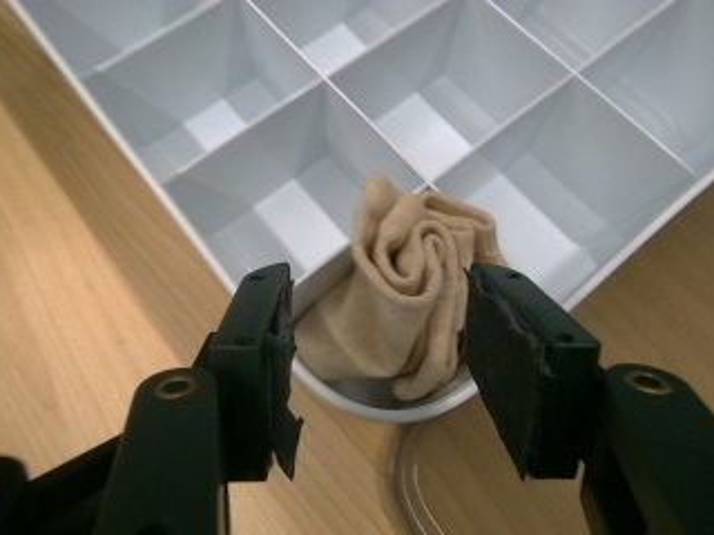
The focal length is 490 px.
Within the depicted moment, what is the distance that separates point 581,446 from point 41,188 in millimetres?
263

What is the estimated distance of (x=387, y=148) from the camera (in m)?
0.19

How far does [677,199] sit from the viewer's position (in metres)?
0.16

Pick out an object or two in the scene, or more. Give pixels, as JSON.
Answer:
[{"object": "white divided tray", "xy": [134, 146]}]

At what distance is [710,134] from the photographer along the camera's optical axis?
0.765 ft

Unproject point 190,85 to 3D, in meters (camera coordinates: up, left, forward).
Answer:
(0.088, 0.081, 0.231)

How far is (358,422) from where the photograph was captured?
20.6 centimetres

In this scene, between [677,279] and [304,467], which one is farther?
[677,279]

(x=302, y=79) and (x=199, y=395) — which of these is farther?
(x=302, y=79)

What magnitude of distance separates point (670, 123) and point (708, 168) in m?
0.09

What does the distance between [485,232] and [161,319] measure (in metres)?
0.15

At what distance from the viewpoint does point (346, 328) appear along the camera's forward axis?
17.3 cm

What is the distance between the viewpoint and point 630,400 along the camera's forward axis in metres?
0.06

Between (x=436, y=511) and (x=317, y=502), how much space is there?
0.156 ft

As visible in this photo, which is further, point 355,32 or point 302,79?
point 355,32

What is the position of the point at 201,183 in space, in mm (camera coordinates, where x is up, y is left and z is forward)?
(33, 62, 191)

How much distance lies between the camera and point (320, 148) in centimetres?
23.2

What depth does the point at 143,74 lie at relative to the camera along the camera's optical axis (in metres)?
0.21
